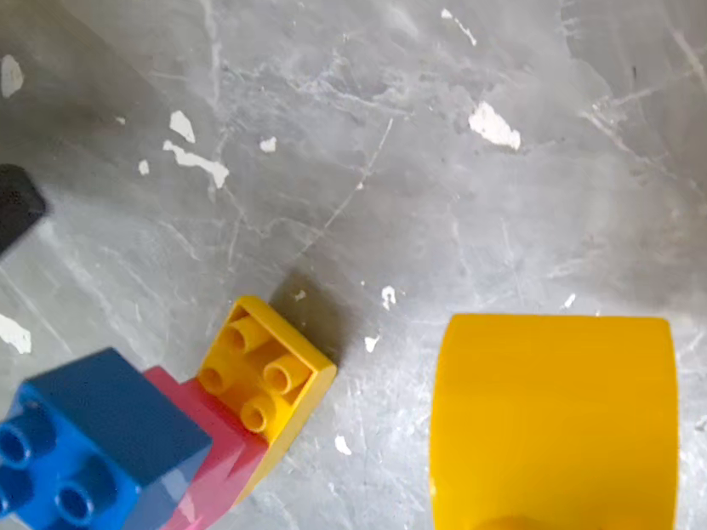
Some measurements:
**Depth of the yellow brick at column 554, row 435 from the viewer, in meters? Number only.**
0.067

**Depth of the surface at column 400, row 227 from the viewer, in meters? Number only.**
0.180

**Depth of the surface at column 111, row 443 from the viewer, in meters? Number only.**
0.138

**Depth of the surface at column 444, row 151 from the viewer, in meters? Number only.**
0.168

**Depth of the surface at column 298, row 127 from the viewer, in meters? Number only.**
0.190

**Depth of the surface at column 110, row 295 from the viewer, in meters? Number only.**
0.244

